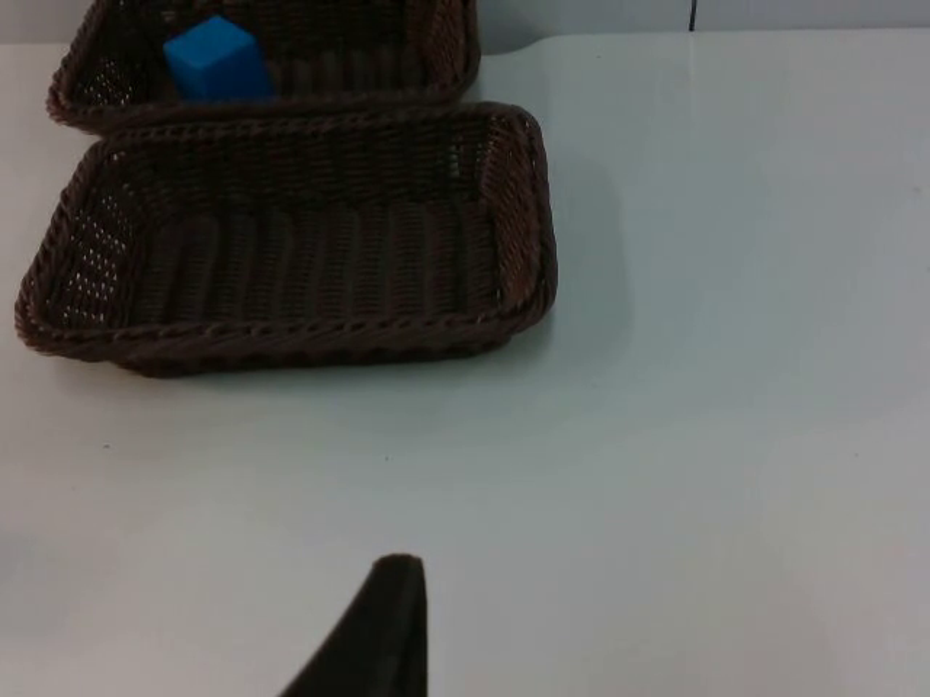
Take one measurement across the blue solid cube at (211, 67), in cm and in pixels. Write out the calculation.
Real span ≈ 6.4 cm
Opposite edges: (175, 80), (259, 51)
Span in the image = √((259 − 175)² + (80 − 51)²) = 89 px
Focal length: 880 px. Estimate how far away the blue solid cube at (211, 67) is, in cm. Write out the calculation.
Distance from the camera = focal length × real span ÷ span in the image = 880 × 6.4 ÷ 89 = 63.3 cm
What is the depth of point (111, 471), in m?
0.482
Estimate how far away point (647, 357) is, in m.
0.499
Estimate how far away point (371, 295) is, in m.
0.534
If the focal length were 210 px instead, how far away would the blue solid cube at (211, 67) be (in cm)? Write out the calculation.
Distance from the camera = focal length × real span ÷ span in the image = 210 × 6.4 ÷ 89 = 15.1 cm
